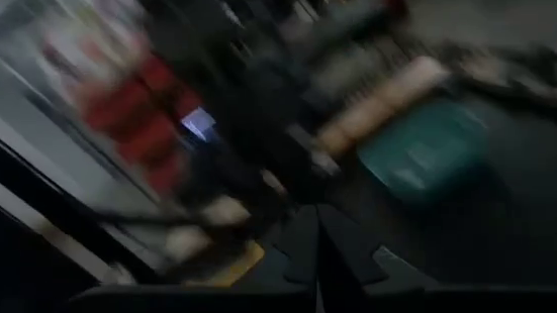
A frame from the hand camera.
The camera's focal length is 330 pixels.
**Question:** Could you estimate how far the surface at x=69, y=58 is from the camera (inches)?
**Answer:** It's 86.8 in away.

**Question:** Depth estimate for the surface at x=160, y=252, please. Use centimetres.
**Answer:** The depth is 73.7 cm.

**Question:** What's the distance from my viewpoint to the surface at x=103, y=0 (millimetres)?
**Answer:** Estimated at 2130 mm.

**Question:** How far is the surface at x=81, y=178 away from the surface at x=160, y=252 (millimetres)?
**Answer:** Roughly 3365 mm.

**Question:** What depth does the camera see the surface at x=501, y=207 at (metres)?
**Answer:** 0.386 m or so.

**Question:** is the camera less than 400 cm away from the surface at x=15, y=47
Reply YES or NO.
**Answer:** YES

